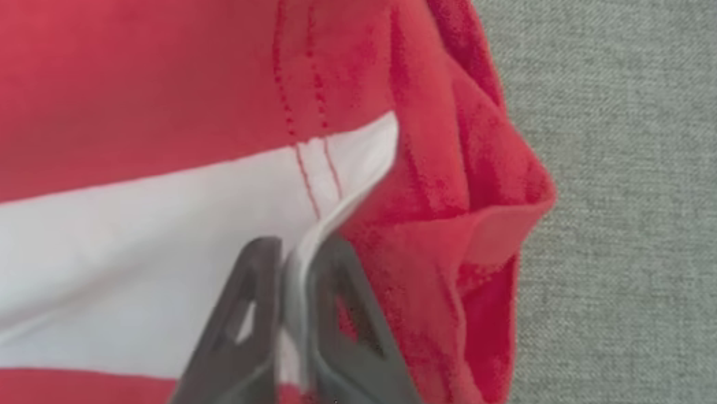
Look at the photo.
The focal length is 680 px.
In this picture, how far from the camera is the spot at pixel [684, 338]? Report lengths in mm.
Answer:
Roughly 148 mm.
The spot at pixel [565, 274] — depth? Report lengths in mm.
Answer:
Roughly 148 mm.
Could you work out the distance between the spot at pixel [684, 338] and the spot at pixel [565, 274]? Report lengths in mm.
Answer:
Roughly 29 mm.
What's the depth of the spot at pixel [693, 374] in this frame? Report lengths in mm.
Answer:
Roughly 146 mm.
I want to know how far the spot at pixel [572, 56] is from the camera. Report lengths in mm.
Answer:
Roughly 160 mm.
Roughly how far is the spot at pixel [594, 136] from the spot at pixel [601, 108] in the actual scene? Report lengths in mm.
Answer:
Roughly 7 mm.
So how far away from us is the spot at pixel [601, 108] in this picture? Report lengths in mm.
Answer:
Roughly 158 mm.
How distant is the spot at pixel [653, 228] from the spot at pixel [693, 374]? Report lengths in mm.
Answer:
Roughly 33 mm.
